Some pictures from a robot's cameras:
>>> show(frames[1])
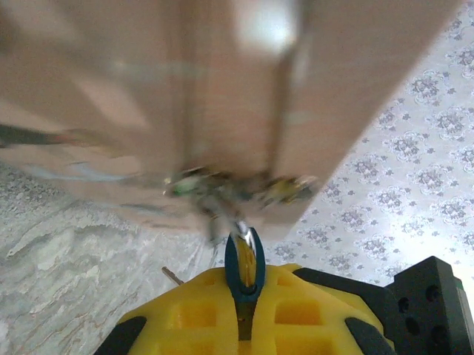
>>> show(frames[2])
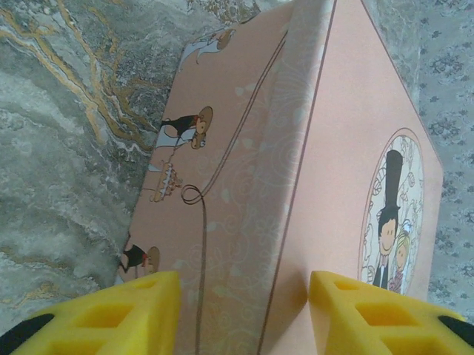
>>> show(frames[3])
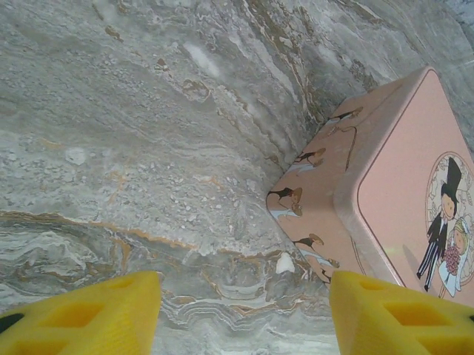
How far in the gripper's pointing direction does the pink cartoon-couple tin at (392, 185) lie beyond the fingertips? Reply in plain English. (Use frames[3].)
10.9 centimetres from the fingertips.
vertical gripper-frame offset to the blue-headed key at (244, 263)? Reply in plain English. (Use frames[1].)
Roughly 1.5 centimetres up.
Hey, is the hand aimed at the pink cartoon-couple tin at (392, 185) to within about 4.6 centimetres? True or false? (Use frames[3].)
False.
